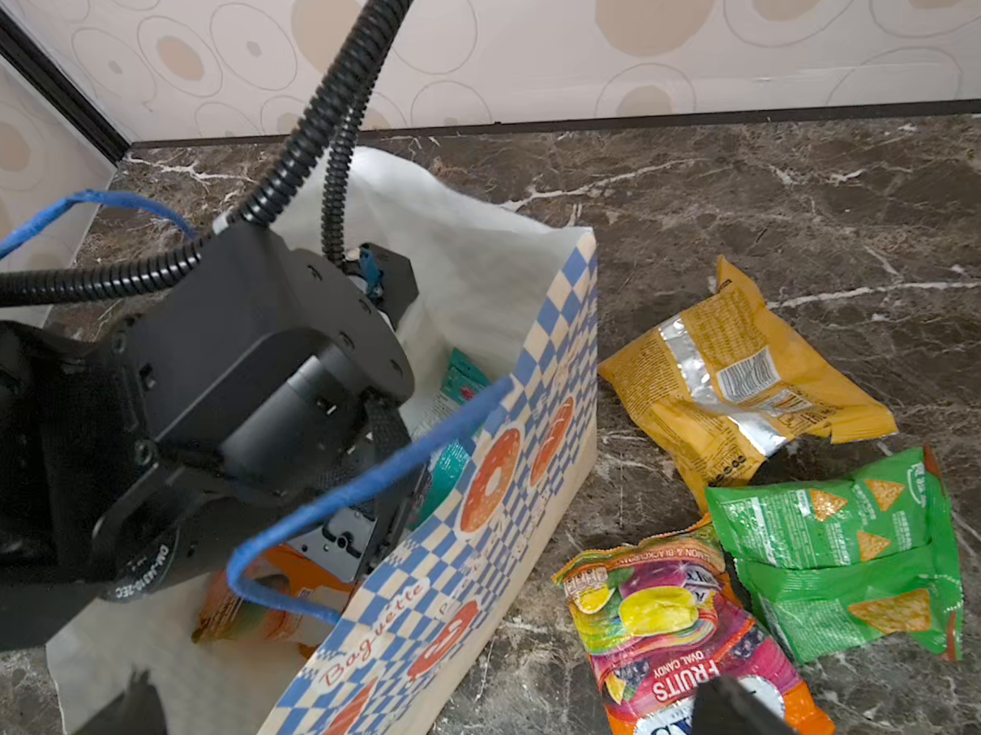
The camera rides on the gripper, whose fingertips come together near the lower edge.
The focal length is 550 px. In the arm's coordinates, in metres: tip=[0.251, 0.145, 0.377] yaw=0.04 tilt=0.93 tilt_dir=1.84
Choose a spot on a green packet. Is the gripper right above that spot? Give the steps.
Green packet: pixel (846, 551)
Going straight down, the gripper lands at: (567, 672)
Offset right in the image ≈ 0.183 m
Offset up in the image ≈ 0.065 m
Image right, in the arm's axes = (cos(yaw), sin(yaw)) = (cos(0.04), sin(0.04)) = (0.999, 0.040)
Image up, in the arm's axes = (-sin(yaw), cos(yaw)) = (-0.040, 0.999)
Move = offset right × image right + offset up × image up = 0.183 × (0.999, 0.040) + 0.065 × (-0.040, 0.999) = (0.180, 0.072) m
Goal = tip + move = (0.251, 0.145) + (0.180, 0.072) = (0.431, 0.217) m
Length of the move = √(0.180² + 0.072²) = 0.194 m
Lined up (within 0.02 m)? 0.194 ≥ 0.02, so no
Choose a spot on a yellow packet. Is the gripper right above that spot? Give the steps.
Yellow packet: pixel (721, 382)
Going straight down, the gripper lands at: (567, 672)
Offset right in the image ≈ 0.137 m
Offset up in the image ≈ 0.186 m
Image right, in the arm's axes = (cos(yaw), sin(yaw)) = (cos(0.04), sin(0.04)) = (0.999, 0.040)
Image up, in the arm's axes = (-sin(yaw), cos(yaw)) = (-0.040, 0.999)
Move = offset right × image right + offset up × image up = 0.137 × (0.999, 0.040) + 0.186 × (-0.040, 0.999) = (0.129, 0.191) m
Goal = tip + move = (0.251, 0.145) + (0.129, 0.191) = (0.380, 0.336) m
Length of the move = √(0.129² + 0.191²) = 0.230 m
Lined up (within 0.02 m)? 0.230 ≥ 0.02, so no
